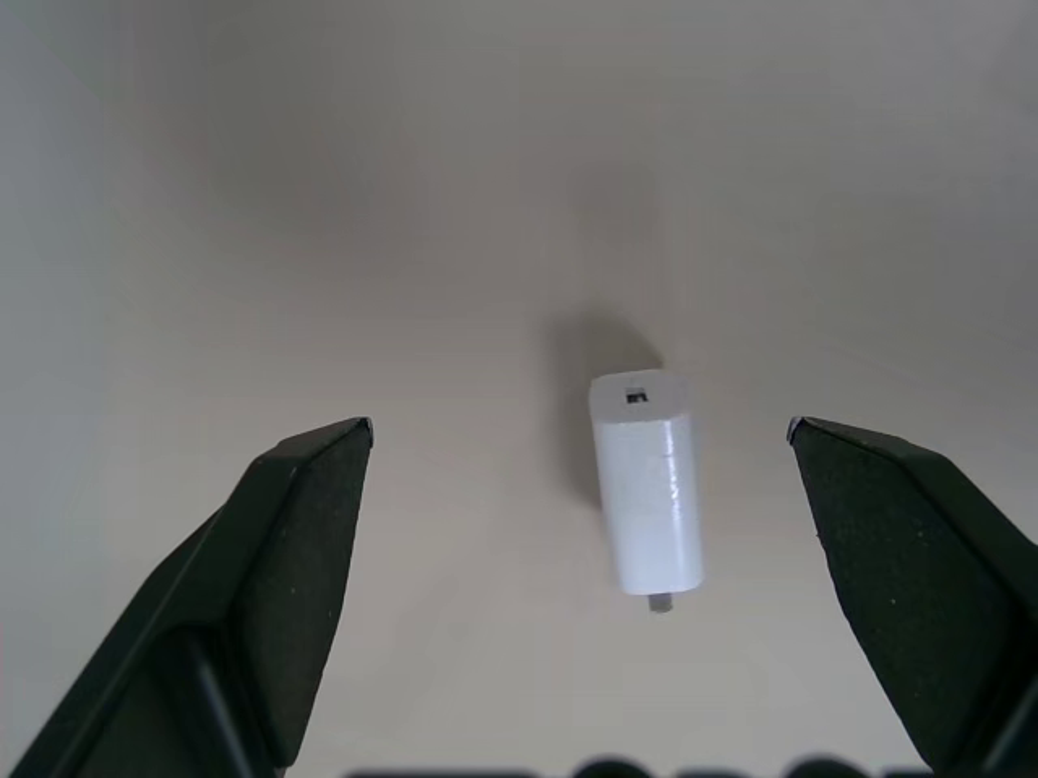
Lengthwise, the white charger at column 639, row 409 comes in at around 5.8 centimetres.
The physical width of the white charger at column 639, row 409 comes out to 2.2 centimetres.
